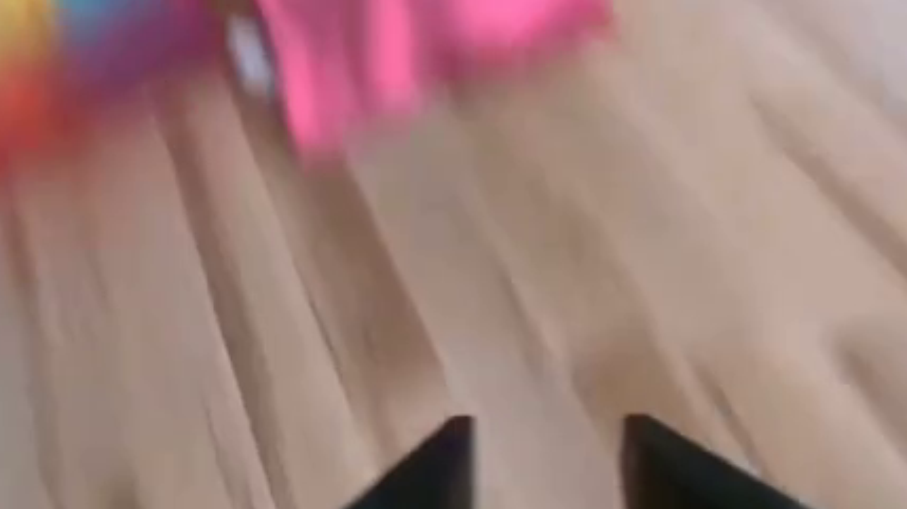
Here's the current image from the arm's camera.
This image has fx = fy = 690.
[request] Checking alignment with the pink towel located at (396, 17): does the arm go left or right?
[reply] left
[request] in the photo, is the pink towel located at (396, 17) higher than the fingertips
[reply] yes
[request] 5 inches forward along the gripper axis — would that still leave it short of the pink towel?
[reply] yes
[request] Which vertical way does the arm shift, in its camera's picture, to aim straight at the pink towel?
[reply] up
